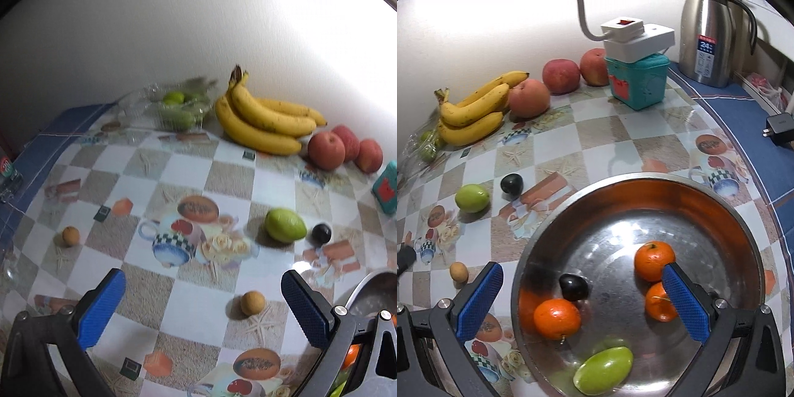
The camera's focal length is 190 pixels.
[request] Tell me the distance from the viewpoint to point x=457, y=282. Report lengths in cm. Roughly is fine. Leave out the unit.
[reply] 18
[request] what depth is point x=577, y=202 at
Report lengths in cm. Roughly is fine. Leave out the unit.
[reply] 17
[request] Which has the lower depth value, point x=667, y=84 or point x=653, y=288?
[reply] point x=653, y=288
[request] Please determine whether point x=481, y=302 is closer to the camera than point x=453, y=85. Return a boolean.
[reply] true
